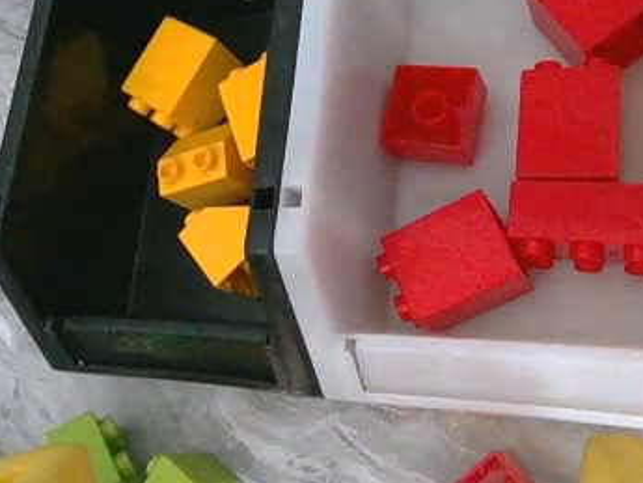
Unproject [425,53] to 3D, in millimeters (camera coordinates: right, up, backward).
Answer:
(43, 77, -294)

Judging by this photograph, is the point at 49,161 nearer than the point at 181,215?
Yes

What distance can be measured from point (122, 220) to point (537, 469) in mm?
197

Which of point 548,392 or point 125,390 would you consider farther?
point 125,390

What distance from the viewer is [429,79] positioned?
266 mm

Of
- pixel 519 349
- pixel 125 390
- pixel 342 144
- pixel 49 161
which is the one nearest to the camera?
pixel 519 349

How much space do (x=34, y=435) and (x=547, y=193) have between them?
24.8 cm

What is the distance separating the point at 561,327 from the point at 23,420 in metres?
0.242

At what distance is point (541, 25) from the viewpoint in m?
0.266

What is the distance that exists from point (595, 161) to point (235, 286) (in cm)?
13.7

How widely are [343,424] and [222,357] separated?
0.054 meters

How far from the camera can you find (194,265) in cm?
31.7

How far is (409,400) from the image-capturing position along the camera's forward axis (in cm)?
23.5

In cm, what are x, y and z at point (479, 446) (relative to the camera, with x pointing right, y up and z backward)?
(5.5, -7.1, -25.5)

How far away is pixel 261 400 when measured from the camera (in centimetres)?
29.2

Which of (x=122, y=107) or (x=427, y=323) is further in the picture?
(x=122, y=107)

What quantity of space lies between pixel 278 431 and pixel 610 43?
186 millimetres

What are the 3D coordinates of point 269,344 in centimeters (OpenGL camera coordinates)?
(-1.7, -3.4, -24.4)

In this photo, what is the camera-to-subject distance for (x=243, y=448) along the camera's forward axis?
11.45 inches

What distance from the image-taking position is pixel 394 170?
0.923ft

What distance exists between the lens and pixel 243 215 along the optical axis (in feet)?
0.903

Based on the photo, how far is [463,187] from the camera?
0.275m

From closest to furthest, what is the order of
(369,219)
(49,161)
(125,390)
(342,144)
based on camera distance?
(342,144) → (369,219) → (49,161) → (125,390)
